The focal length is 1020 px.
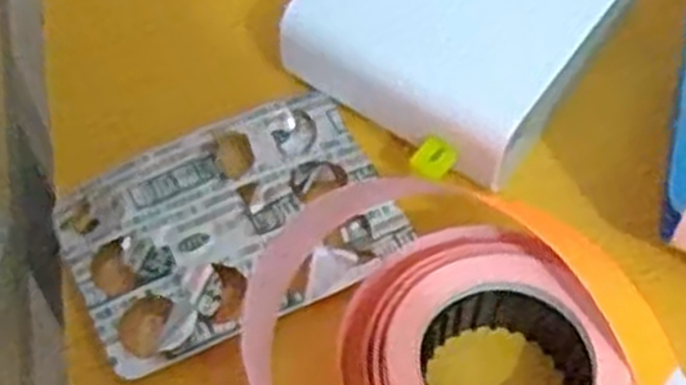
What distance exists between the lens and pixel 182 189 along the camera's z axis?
0.25 m

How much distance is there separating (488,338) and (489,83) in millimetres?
60

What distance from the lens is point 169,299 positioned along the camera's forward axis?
0.23m

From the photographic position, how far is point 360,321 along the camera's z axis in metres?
0.21

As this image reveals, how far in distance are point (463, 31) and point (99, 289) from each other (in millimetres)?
107

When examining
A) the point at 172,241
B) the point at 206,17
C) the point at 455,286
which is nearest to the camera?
the point at 455,286

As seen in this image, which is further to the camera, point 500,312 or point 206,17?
point 206,17

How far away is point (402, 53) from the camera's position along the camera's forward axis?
0.25 meters

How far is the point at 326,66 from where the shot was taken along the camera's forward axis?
254 millimetres

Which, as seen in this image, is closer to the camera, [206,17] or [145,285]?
[145,285]

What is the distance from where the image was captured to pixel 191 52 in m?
0.28

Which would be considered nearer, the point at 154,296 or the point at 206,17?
the point at 154,296

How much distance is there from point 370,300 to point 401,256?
0.01 metres

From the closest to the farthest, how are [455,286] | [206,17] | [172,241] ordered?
[455,286]
[172,241]
[206,17]

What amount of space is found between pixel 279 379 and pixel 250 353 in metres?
0.02

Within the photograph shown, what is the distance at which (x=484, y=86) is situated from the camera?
24.1 cm

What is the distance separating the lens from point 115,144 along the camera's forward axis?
25.9cm

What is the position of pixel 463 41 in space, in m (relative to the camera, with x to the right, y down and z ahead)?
(0.029, -0.037, 0.248)

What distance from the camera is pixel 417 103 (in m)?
0.24

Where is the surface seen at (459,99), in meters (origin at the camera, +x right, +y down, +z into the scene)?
(0.027, -0.022, 0.240)

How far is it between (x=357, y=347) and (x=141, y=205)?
2.73 inches

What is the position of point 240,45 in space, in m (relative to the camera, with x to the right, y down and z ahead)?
(-0.028, -0.041, 0.282)
